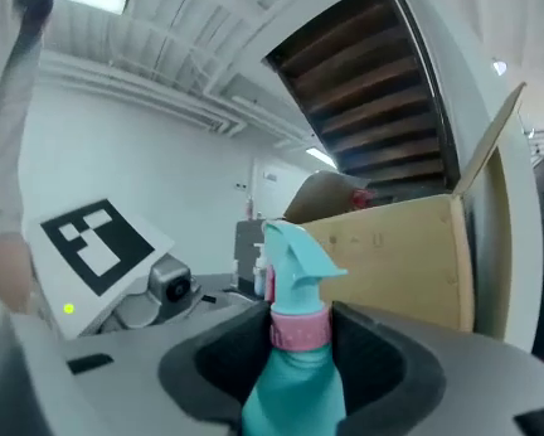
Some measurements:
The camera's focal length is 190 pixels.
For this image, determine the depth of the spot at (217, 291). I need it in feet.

2.1 ft

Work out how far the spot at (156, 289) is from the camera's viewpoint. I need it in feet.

0.3 ft

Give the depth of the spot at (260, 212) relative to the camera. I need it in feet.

10.0 ft

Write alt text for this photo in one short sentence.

A black gripper holds a teal and pink spray bottle in a white-walled room, near a box and a black-and-white marker.

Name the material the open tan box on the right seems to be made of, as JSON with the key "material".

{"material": "cardboard"}

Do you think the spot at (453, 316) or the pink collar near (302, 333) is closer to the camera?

the pink collar near (302, 333)

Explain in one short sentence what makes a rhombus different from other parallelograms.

A rhombus has four sides of equal length.

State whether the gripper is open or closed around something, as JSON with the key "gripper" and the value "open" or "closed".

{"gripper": "closed"}

